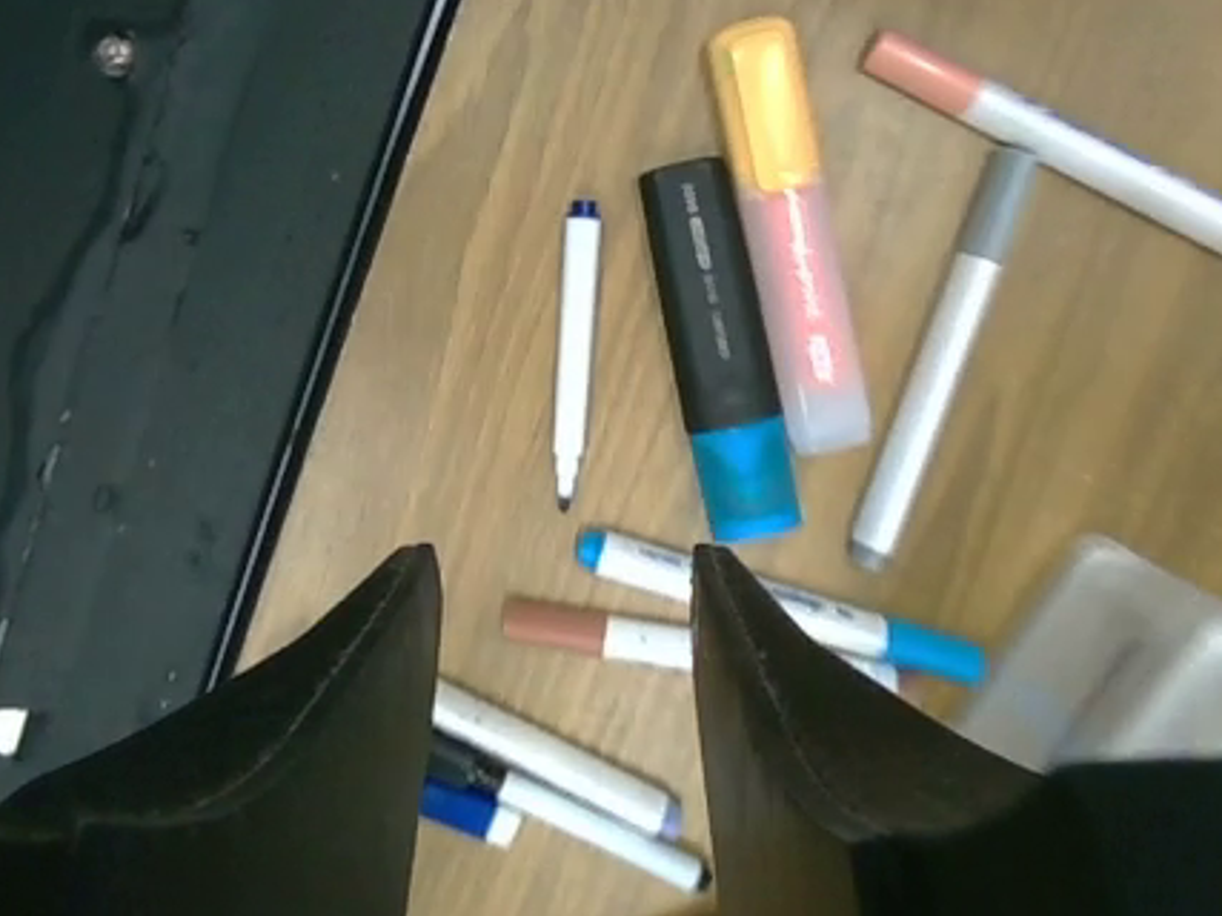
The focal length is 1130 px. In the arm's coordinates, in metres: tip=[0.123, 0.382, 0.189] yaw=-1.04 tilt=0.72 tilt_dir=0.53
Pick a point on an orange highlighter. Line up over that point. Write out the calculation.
Orange highlighter: at (788, 279)
Going straight down, the gripper lands at: (585, 402)
Gap right in the image ≈ 0.056 m
Gap up in the image ≈ 0.033 m
Image right, in the arm's axes = (cos(yaw), sin(yaw)) = (cos(-1.04), sin(-1.04)) = (0.506, -0.862)
Image up, in the arm's axes = (-sin(yaw), cos(yaw)) = (0.862, 0.506)
Move = gap right × image right + gap up × image up = 0.056 × (0.506, -0.862) + 0.033 × (0.862, 0.506) = (0.057, -0.032) m
Goal = tip + move = (0.123, 0.382) + (0.057, -0.032) = (0.180, 0.350) m
Length of the move = √(0.057² + (-0.032)²) = 0.065 m
Lined up to begin with (within 0.02 m)? 0.065 ≥ 0.02, so no
